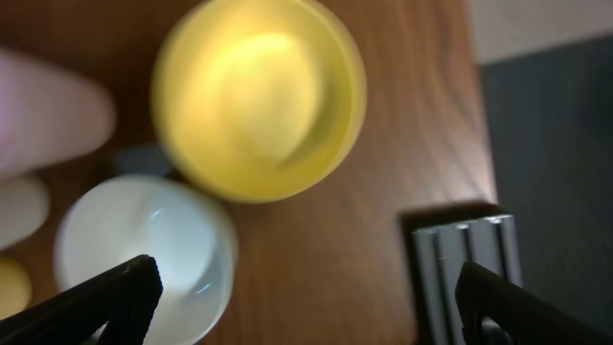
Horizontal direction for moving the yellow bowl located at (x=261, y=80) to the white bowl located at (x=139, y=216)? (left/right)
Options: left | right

left

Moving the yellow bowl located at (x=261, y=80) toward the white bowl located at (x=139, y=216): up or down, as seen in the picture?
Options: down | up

down

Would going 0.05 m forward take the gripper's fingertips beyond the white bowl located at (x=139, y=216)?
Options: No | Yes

No

